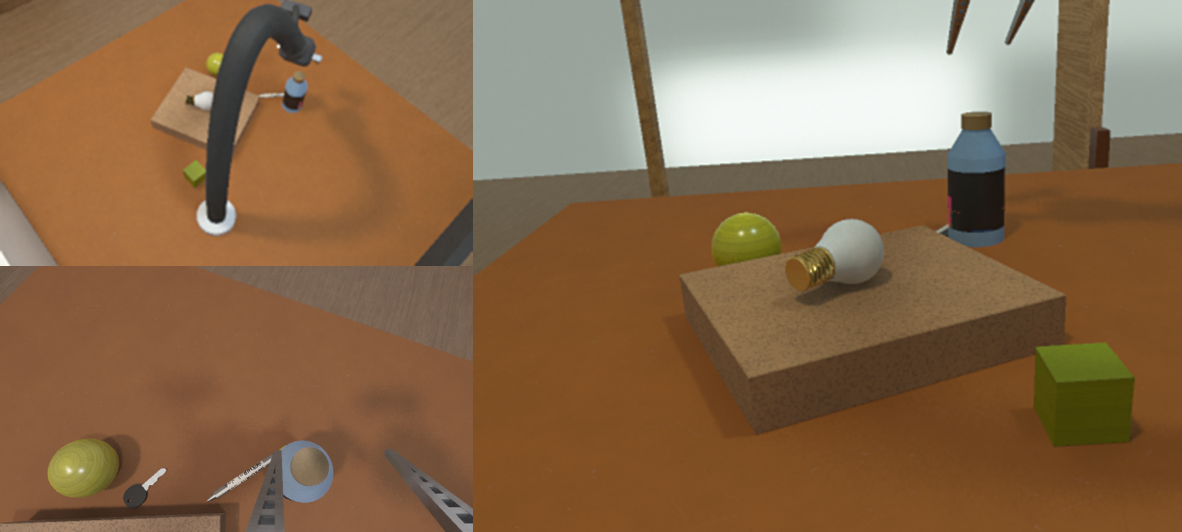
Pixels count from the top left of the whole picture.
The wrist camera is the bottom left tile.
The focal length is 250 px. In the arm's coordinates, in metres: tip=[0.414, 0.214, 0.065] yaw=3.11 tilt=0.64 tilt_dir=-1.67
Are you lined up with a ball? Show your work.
Ball: at (83, 468)
Where the gripper would land if it went straight down: (314, 465)
Offset right in the image ~ -0.225 m
Offset up in the image ~ 0.004 m
Image right, in the arm's axes = (cos(yaw), sin(yaw)) = (cos(3.11), sin(3.11)) = (-1.000, 0.032)
Image up, in the arm's axes = (-sin(yaw), cos(yaw)) = (-0.032, -1.000)
Move = offset right * image right + offset up * image up = -0.225 * (-1.000, 0.032) + 0.004 * (-0.032, -1.000) = (0.225, -0.011) m
Target = tip + move = (0.414, 0.214) + (0.225, -0.011) = (0.639, 0.203) m
Length of the move = sqrt(0.225**2 + (-0.011)**2) = 0.225 m
Lined up (within 0.02 m)? 0.225 >= 0.02, so no
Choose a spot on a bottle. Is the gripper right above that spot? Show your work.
Bottle: at (305, 472)
Where the gripper would land if it went straight down: (314, 465)
Offset right in the image ~ -0.007 m
Offset up in the image ~ -0.005 m
Image right, in the arm's axes = (cos(yaw), sin(yaw)) = (cos(3.11), sin(3.11)) = (-1.000, 0.032)
Image up, in the arm's axes = (-sin(yaw), cos(yaw)) = (-0.032, -1.000)
Move = offset right * image right + offset up * image up = -0.007 * (-1.000, 0.032) + (-0.005) * (-0.032, -1.000) = (0.007, 0.005) m
Target = tip + move = (0.414, 0.214) + (0.007, 0.005) = (0.421, 0.219) m
Length of the move = sqrt(0.007**2 + 0.005**2) = 0.009 m
Lined up (within 0.02 m)? 0.009 < 0.02, so yes
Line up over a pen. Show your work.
Pen: at (241, 478)
Where the gripper would land if it went straight down: (314, 465)
Offset right in the image ~ -0.068 m
Offset up in the image ~ -0.003 m
Image right, in the arm's axes = (cos(yaw), sin(yaw)) = (cos(3.11), sin(3.11)) = (-1.000, 0.032)
Image up, in the arm's axes = (-sin(yaw), cos(yaw)) = (-0.032, -1.000)
Move = offset right * image right + offset up * image up = -0.068 * (-1.000, 0.032) + (-0.003) * (-0.032, -1.000) = (0.068, 0.001) m
Target = tip + move = (0.414, 0.214) + (0.068, 0.001) = (0.482, 0.215) m
Length of the move = sqrt(0.068**2 + 0.001**2) = 0.068 m
Lined up already (within 0.02 m)? 0.068 >= 0.02, so no
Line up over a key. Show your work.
Key: at (140, 491)
Where the gripper would land if it went straight down: (314, 465)
Offset right in the image ~ -0.189 m
Offset up in the image ~ -0.017 m
Image right, in the arm's axes = (cos(yaw), sin(yaw)) = (cos(3.11), sin(3.11)) = (-1.000, 0.032)
Image up, in the arm's axes = (-sin(yaw), cos(yaw)) = (-0.032, -1.000)
Move = offset right * image right + offset up * image up = -0.189 * (-1.000, 0.032) + (-0.017) * (-0.032, -1.000) = (0.190, 0.011) m
Target = tip + move = (0.414, 0.214) + (0.190, 0.011) = (0.604, 0.225) m
Length of the move = sqrt(0.190**2 + 0.011**2) = 0.190 m
Lined up already (within 0.02 m)? 0.190 >= 0.02, so no
